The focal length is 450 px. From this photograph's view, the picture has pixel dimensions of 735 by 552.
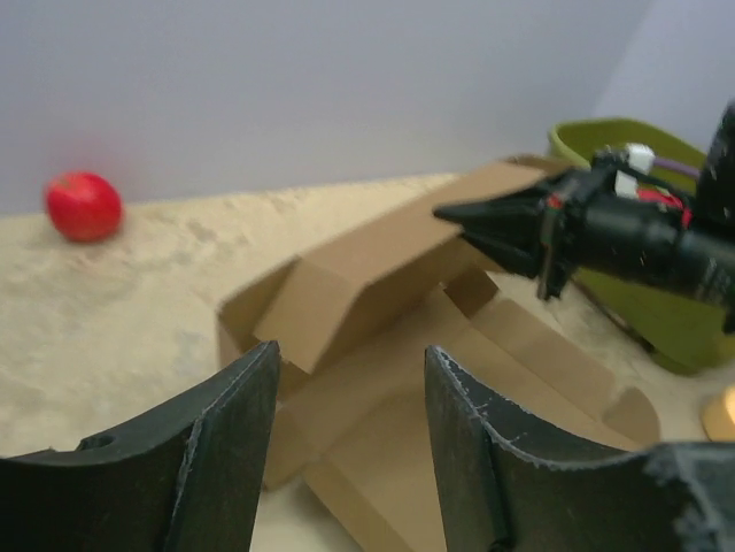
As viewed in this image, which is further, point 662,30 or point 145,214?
point 662,30

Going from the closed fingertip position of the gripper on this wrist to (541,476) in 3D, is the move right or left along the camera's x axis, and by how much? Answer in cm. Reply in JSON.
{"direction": "right", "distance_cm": 2.6}

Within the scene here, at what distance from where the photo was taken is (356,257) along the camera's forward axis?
0.293 m

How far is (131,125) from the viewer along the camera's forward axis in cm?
53.2

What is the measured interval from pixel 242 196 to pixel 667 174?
2.199 feet

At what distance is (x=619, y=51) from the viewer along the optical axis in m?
0.800

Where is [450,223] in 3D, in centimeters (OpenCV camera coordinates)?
(5.7, -4.2, 33.5)

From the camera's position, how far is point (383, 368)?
48.3 cm

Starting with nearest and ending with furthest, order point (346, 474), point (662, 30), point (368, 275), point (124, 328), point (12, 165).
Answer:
point (368, 275) < point (346, 474) < point (124, 328) < point (12, 165) < point (662, 30)

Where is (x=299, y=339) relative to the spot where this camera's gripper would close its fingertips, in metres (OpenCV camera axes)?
(-0.038, 0.012, 0.123)

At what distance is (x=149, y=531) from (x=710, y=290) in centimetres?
31.2

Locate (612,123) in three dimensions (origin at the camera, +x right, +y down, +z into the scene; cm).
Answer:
(38.4, -25.2, 71.6)

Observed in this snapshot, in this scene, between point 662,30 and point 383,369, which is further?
point 662,30

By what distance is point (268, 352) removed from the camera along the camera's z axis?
13.4 centimetres

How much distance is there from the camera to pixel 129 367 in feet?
1.391

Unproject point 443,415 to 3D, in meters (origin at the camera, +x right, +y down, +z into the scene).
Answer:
(0.016, 0.032, 0.106)

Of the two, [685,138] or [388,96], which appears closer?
[388,96]

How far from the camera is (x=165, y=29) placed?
0.479 metres

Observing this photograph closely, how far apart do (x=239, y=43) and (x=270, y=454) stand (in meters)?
0.454

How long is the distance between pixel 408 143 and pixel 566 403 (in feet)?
1.521

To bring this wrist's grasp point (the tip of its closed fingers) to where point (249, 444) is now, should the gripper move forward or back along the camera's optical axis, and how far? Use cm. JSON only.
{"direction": "back", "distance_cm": 3.7}

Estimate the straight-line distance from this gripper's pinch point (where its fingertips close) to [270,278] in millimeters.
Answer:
150

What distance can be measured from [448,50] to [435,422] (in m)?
0.654

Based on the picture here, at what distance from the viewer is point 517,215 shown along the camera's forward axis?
11.72 inches

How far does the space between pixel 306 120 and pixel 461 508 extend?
2.011 ft

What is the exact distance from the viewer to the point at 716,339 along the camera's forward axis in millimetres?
507

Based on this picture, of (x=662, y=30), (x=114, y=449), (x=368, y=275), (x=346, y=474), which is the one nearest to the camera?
(x=114, y=449)
